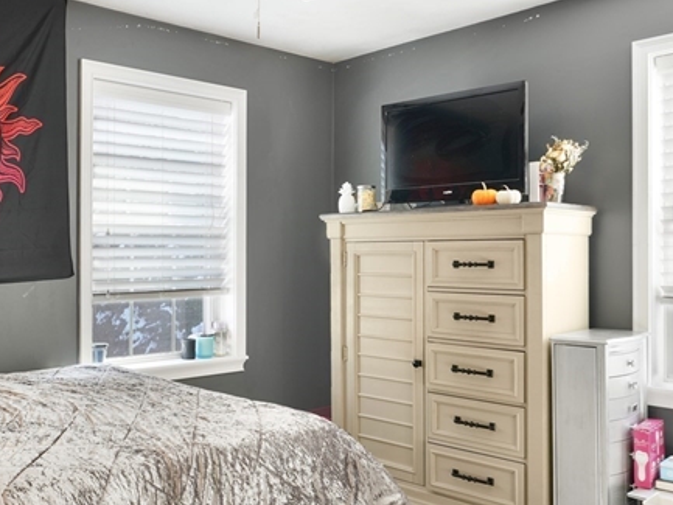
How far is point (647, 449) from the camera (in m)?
2.82
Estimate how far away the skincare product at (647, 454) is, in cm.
284.5
